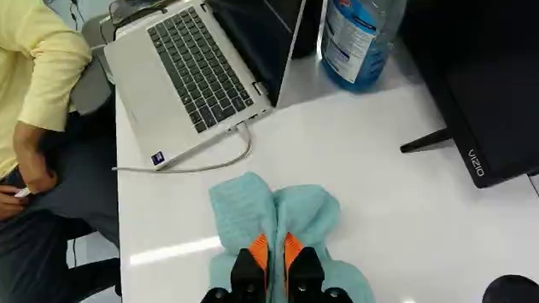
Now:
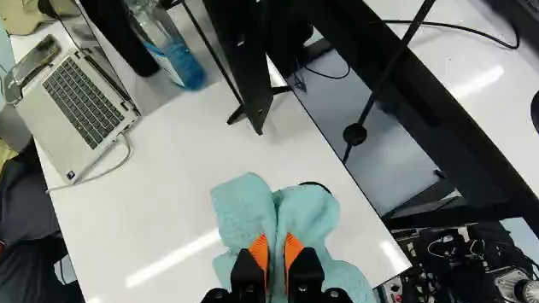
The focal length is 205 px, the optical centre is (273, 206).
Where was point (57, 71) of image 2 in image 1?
[172, 19]
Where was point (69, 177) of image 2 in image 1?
[155, 160]
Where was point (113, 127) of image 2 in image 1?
[234, 111]
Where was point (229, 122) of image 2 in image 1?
[404, 149]
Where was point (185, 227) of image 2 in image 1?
hidden
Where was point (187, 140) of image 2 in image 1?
[336, 157]
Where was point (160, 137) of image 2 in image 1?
[296, 143]
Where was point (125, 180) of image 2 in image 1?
hidden
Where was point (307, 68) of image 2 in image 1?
hidden
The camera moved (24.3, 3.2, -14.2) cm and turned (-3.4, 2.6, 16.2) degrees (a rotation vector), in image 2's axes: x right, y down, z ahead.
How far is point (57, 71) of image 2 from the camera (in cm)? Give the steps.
In image 1: (172, 19)
Lens distortion: too large to triangulate
Depth ≈ 50.6 cm
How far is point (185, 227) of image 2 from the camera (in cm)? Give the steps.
In image 1: hidden, so can't triangulate
Depth ≈ 41.6 cm
